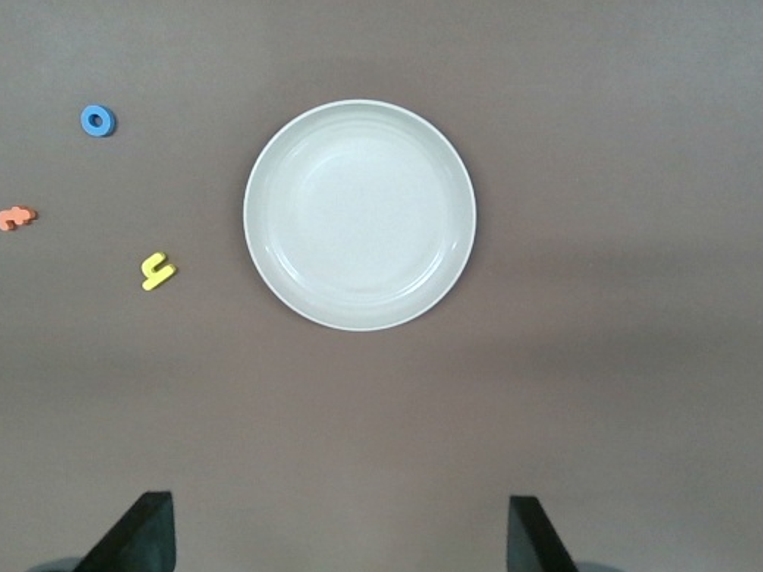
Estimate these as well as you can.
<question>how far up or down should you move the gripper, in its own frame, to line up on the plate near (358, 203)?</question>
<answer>Move the gripper 10.6 centimetres up.</answer>
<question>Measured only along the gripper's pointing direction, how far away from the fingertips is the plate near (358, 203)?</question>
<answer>35.2 centimetres in the pointing direction.</answer>
